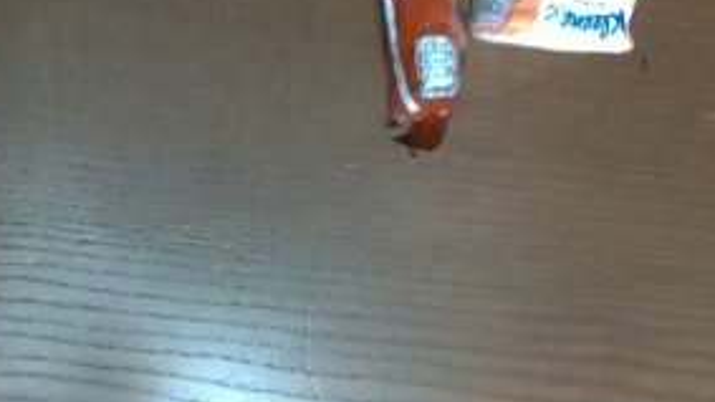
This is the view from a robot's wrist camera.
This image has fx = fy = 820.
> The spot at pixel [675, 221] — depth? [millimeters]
335 millimeters.
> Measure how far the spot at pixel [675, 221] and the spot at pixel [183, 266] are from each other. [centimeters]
19.4 centimeters.
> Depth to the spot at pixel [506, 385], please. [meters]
0.336 meters.
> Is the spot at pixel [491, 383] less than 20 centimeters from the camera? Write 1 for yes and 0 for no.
0
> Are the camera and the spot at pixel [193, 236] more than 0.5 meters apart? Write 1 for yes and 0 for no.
0
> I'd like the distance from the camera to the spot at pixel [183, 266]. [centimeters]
29.7 centimeters.
